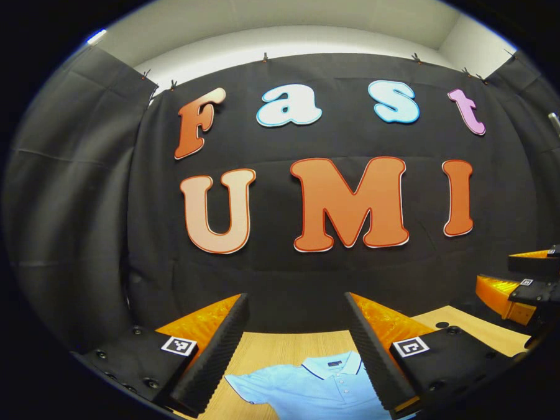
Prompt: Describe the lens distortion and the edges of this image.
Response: Strong fisheye curve with dark corners

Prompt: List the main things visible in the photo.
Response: Gripper fingers, shirt, table, black curtain, letter cutouts

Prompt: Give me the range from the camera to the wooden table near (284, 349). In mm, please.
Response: 488 millimetres

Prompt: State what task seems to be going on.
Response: A gripper appears to be getting ready to handle or fold a shirt laid on a table.

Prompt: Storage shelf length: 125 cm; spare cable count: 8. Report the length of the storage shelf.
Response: The storage shelf is 125 cm long.

